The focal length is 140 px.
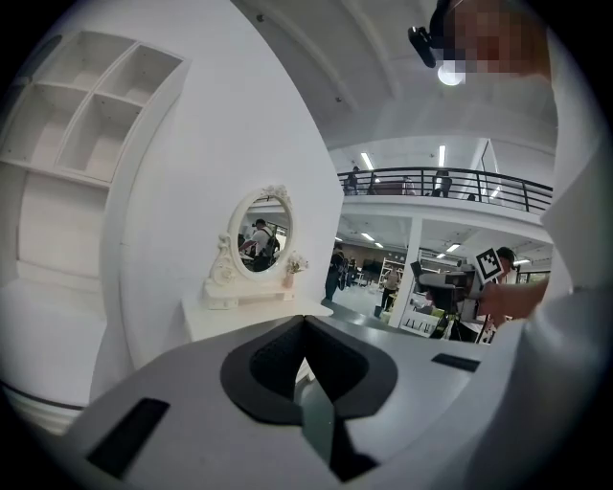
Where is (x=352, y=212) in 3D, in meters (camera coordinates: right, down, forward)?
(1.204, -0.830, 3.467)

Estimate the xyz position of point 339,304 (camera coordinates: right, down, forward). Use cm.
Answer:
(102.6, 173.7, 403.4)

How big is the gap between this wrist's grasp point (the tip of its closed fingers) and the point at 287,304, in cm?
100.6

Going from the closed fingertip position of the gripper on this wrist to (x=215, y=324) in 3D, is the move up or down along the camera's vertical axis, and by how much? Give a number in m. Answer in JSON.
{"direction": "down", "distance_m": 0.315}

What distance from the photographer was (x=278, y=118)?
86.0 centimetres

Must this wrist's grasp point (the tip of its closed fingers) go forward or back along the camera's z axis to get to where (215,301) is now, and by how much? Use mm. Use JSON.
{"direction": "forward", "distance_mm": 556}

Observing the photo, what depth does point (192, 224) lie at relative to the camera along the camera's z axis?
0.65m

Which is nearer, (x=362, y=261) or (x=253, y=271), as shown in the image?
(x=253, y=271)

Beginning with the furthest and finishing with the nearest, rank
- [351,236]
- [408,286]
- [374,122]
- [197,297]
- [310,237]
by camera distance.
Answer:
[351,236] > [374,122] > [408,286] > [310,237] > [197,297]

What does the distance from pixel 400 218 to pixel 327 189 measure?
8.456ft

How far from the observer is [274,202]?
101.0 centimetres

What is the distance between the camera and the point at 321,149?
4.254ft

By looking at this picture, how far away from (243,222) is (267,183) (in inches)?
12.62

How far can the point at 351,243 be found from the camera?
5752 mm

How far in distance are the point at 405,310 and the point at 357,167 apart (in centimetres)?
492.1

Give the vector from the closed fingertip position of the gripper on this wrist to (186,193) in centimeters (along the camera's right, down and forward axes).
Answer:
(-60.6, -31.9, 47.9)

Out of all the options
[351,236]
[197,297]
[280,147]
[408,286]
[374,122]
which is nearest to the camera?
[197,297]

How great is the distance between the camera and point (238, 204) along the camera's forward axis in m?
0.82

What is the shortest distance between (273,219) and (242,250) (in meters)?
0.32

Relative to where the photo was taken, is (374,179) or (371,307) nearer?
(374,179)

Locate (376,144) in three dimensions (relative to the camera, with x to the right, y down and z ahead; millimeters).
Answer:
(2223, -3124, 3658)

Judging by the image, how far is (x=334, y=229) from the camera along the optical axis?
5.592ft

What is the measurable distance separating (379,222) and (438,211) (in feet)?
5.47

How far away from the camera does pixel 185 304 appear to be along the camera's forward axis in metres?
0.61

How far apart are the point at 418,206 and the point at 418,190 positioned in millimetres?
484

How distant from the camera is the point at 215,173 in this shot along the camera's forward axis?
2.220 ft

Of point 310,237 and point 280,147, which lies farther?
point 310,237
